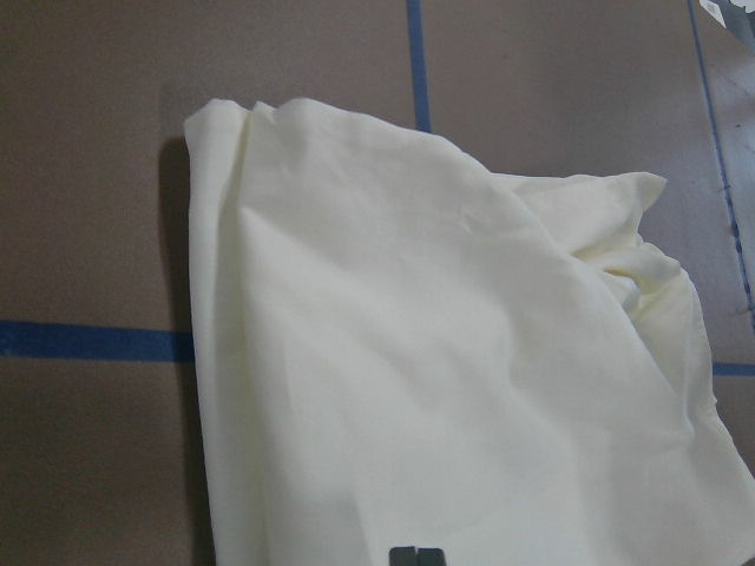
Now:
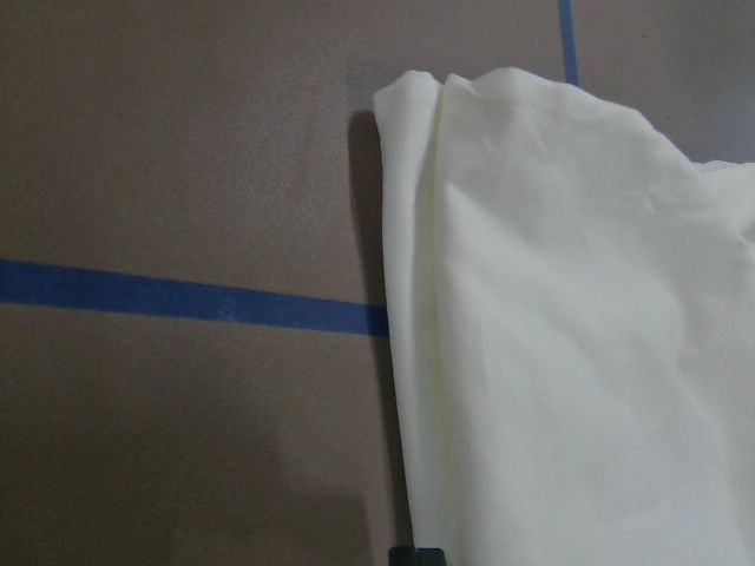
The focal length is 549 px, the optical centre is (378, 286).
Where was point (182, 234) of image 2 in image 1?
out of view
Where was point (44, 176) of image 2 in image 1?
out of view
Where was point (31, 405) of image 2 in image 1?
out of view
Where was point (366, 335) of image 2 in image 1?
[170, 362]
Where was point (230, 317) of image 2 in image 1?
[6, 351]
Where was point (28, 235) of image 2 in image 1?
out of view
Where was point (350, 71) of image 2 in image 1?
[163, 96]
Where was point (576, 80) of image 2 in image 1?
[426, 101]
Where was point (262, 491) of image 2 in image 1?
[39, 527]
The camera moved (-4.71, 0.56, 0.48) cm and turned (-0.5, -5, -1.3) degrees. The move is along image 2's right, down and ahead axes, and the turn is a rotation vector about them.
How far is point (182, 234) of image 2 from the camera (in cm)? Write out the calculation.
Match in image 1: out of view, so can't triangulate
Estimated depth ≈ 14.9 cm
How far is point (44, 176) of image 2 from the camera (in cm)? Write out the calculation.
Match in image 1: out of view, so can't triangulate
Estimated depth ≈ 13.4 cm
